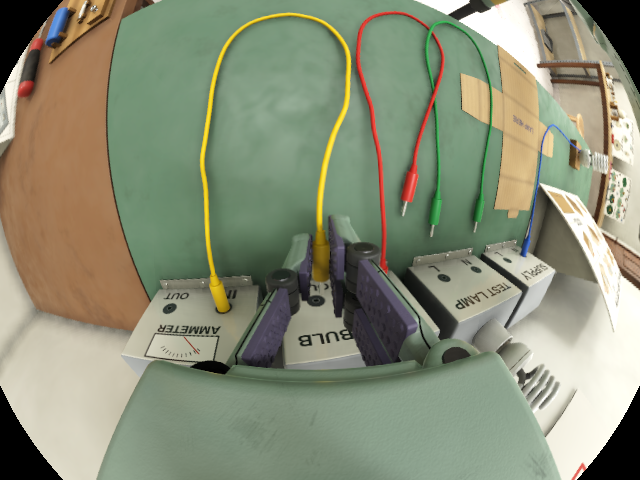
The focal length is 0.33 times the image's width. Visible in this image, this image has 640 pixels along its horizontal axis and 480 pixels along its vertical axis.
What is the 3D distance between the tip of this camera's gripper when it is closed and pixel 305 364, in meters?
0.07

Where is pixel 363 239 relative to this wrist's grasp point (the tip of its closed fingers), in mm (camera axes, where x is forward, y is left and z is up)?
(78, -43, 11)

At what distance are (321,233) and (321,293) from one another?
1.92 inches

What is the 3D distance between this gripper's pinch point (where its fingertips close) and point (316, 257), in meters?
0.009

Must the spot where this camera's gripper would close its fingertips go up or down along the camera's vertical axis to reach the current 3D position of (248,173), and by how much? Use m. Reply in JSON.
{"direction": "up", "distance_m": 0.066}

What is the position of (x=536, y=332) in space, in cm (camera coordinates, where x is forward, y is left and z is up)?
(18.6, -34.7, -14.8)

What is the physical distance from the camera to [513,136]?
186 mm

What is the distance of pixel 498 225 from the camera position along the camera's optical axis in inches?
9.58

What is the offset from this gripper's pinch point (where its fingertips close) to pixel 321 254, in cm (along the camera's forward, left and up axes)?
(0.6, 0.0, 0.2)

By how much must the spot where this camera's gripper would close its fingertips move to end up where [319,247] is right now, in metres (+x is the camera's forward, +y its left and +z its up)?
(0.004, 0.001, 0.006)

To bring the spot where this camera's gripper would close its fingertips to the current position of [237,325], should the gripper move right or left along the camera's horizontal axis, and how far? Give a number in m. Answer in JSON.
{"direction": "left", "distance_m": 0.068}

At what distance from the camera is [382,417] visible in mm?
25

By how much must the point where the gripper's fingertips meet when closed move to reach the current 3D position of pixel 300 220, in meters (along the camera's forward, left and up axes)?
(0.059, 0.018, 0.028)

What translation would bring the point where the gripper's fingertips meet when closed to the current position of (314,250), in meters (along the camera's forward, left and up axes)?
(0.007, 0.004, 0.004)

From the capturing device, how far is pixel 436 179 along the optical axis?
195mm

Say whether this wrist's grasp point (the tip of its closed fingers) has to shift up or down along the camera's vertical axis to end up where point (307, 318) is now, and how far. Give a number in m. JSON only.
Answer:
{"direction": "down", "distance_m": 0.053}

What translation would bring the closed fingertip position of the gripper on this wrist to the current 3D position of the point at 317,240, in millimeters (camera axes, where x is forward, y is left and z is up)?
(6, 2, 11)

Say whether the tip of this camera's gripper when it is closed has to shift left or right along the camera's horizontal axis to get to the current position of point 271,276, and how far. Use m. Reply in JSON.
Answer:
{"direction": "left", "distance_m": 0.023}
